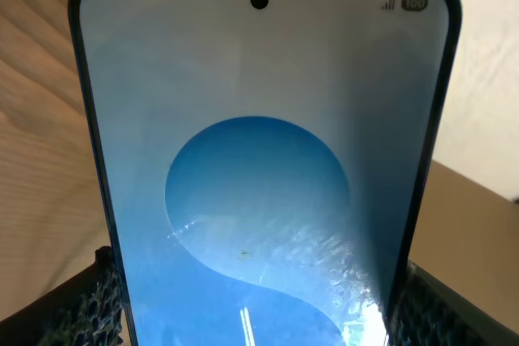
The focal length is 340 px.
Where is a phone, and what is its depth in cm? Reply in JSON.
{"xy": [264, 77], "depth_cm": 7.1}
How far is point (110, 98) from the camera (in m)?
0.073
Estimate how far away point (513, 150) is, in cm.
62.6
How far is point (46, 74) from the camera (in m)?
0.158
